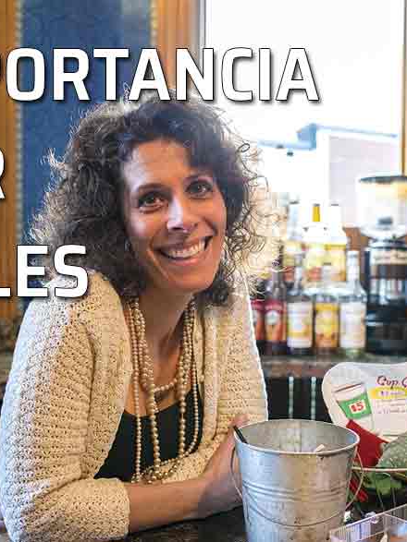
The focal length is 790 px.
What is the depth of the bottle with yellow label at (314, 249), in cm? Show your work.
Edge pixels: (314, 204), (314, 283)
Actual size ≈ 27.6 cm
Size in the image = 283 − 204 = 79 px
Distance from the camera = focal length × actual size / size in the image = 790 × 27.6 / 79 = 276.0 cm
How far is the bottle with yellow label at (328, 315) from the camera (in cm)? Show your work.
Edge pixels: (326, 265), (326, 354)
Actual size ≈ 30.0 cm
Size in the image = 354 − 265 = 89 px
Distance from the camera = focal length × actual size / size in the image = 790 × 30.0 / 89 = 266.3 cm
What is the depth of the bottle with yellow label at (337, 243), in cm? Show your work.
Edge pixels: (334, 204), (335, 282)
Actual size ≈ 27.3 cm
Size in the image = √((335 − 334)² + (282 − 204)²) = 78 px
Distance from the camera = focal length × actual size / size in the image = 790 × 27.3 / 78 = 276.5 cm
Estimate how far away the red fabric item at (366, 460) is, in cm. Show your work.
Edge pixels: (355, 422), (361, 501)
Actual size ≈ 9.9 cm
Size in the image = √((361 − 355)² + (501 − 422)²) = 79 px
Distance from the camera = focal length × actual size / size in the image = 790 × 9.9 / 79 = 99.0 cm
